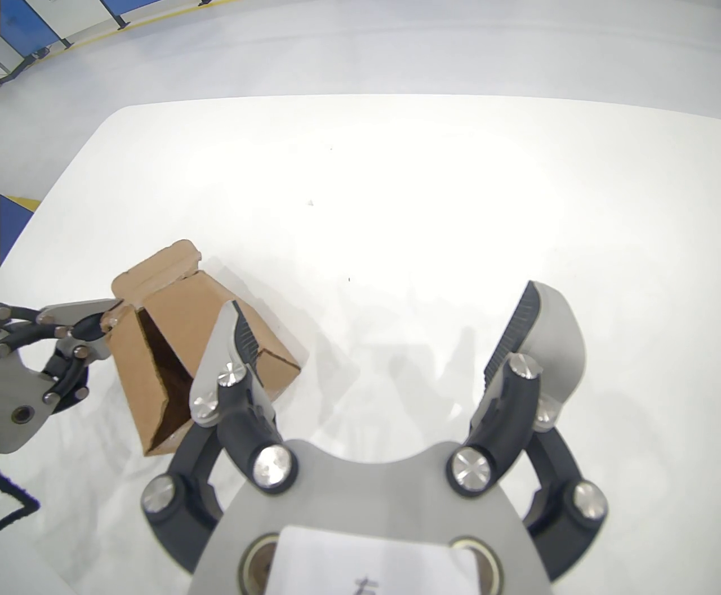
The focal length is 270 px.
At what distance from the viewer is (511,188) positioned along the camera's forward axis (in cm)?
26.2

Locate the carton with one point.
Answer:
(191, 316)

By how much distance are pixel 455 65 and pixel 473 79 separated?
154 millimetres

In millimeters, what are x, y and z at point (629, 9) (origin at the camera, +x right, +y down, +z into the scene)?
(1504, -1612, 1361)

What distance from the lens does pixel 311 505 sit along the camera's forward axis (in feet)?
0.168

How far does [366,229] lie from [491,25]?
79.11 inches

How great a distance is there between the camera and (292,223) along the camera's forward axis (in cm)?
29.0

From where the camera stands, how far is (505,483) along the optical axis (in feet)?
0.566

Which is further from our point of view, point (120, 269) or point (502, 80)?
point (502, 80)

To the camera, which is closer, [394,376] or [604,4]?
[394,376]

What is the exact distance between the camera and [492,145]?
11.26 inches

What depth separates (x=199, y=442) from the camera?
74 millimetres

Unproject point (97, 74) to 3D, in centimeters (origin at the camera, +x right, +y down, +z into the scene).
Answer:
(-271.4, -209.2, 232.8)

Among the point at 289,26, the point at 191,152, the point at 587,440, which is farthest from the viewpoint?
the point at 289,26

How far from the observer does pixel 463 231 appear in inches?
9.95

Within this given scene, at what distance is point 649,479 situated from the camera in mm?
160

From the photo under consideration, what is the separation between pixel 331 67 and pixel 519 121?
1.740 metres

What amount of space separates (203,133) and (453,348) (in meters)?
0.453
